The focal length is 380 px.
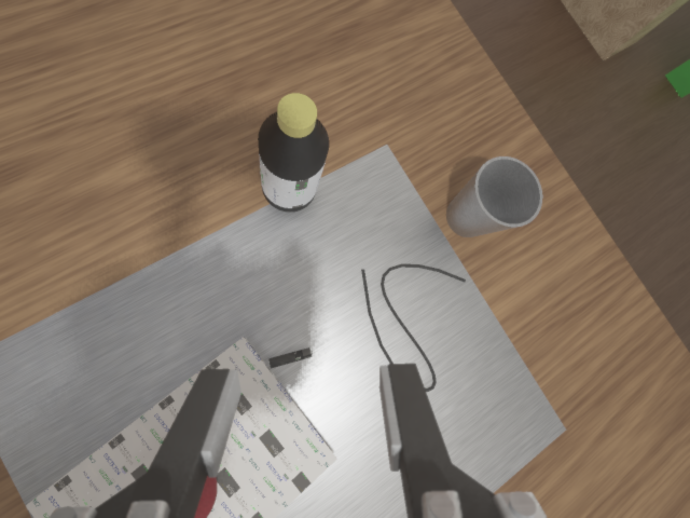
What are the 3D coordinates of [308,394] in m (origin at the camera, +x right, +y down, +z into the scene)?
(-0.038, 0.143, 0.401)

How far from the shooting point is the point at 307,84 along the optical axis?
1.536 feet

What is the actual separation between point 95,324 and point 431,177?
0.405 meters

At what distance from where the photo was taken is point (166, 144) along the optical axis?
1.388 feet

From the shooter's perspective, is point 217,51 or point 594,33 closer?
point 217,51

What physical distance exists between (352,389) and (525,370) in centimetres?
21.0

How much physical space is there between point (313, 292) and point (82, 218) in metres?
0.250

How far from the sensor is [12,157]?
1.285ft

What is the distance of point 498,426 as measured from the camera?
0.432 metres

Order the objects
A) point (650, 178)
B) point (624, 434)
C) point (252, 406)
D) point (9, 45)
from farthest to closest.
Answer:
point (650, 178) → point (624, 434) → point (9, 45) → point (252, 406)

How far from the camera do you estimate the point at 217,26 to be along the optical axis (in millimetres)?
461

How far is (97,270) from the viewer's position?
387 mm

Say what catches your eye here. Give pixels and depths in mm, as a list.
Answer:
- cup (499, 196): 445 mm
- battery (290, 357): 395 mm
- book (250, 462): 360 mm
- bottle (292, 153): 314 mm

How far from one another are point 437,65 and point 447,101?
0.177 feet

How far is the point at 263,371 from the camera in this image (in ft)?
1.238

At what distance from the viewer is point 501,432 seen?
43.2 cm

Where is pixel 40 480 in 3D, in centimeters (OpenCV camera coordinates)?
(-27.6, 20.1, 34.6)

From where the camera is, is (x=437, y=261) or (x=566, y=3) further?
(x=566, y=3)
